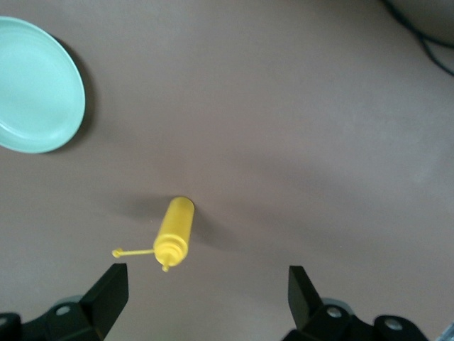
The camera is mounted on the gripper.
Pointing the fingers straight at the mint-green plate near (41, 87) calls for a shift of twenty-nine centimetres to the left and sixteen centimetres up.
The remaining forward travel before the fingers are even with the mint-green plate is thirty centimetres.
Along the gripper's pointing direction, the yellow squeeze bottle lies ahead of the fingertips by twenty centimetres.
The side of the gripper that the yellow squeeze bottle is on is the left.
